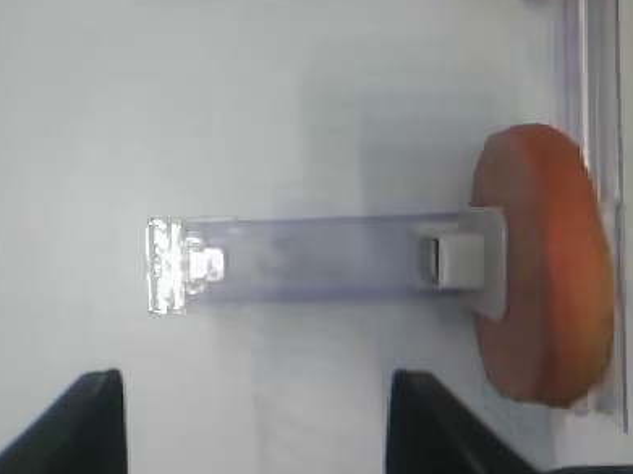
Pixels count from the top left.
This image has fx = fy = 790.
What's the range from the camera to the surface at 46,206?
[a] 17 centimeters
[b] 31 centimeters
[b]
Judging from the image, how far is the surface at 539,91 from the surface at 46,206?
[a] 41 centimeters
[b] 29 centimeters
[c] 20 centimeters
[c]
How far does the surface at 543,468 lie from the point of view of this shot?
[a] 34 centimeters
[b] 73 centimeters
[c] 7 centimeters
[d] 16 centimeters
[a]
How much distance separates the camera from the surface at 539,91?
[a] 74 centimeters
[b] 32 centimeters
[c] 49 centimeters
[b]
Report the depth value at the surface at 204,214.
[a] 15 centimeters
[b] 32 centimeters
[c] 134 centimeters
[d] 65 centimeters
[b]
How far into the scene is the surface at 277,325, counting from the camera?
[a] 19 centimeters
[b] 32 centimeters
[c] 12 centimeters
[b]
